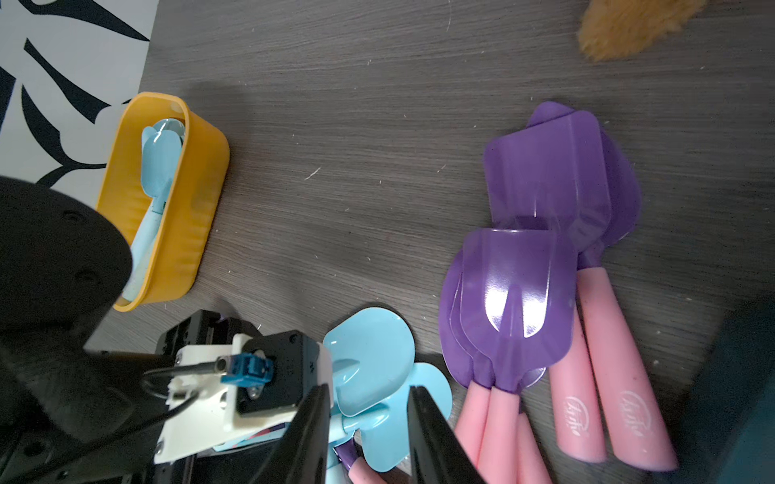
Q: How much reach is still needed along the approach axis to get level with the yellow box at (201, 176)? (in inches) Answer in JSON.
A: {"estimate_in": 10.0}
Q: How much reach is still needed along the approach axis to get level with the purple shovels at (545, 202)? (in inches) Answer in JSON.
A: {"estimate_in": 4.5}
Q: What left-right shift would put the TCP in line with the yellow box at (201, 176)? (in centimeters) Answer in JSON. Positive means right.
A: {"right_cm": -20.4}
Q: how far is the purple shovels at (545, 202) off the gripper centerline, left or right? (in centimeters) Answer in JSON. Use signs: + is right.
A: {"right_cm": 11.5}
